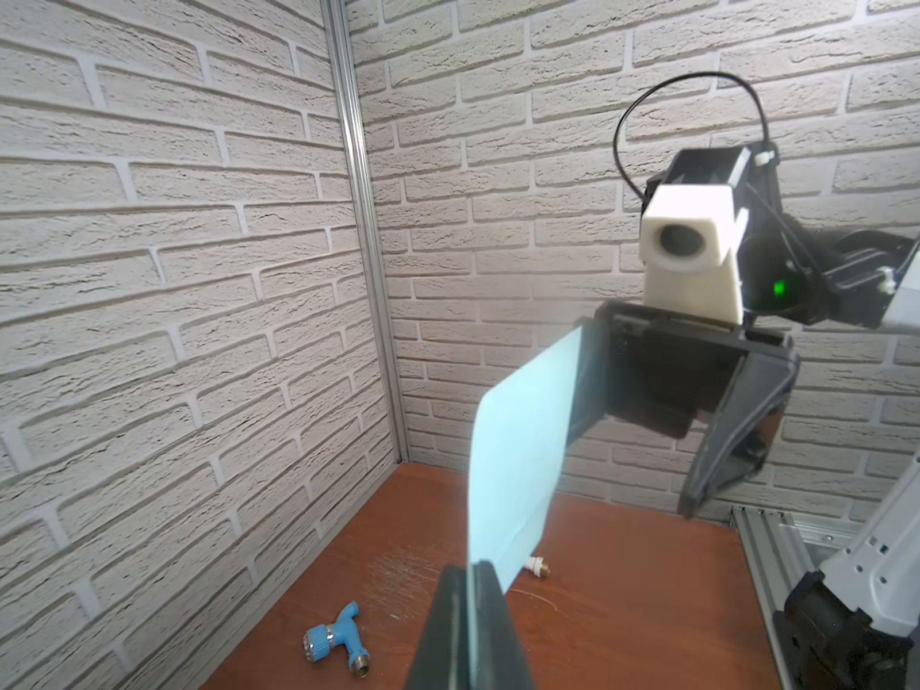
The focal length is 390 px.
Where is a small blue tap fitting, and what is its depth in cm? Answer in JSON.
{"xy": [326, 636], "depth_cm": 53.7}
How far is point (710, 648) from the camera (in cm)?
50.8
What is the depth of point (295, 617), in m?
0.591
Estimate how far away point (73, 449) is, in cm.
42.3
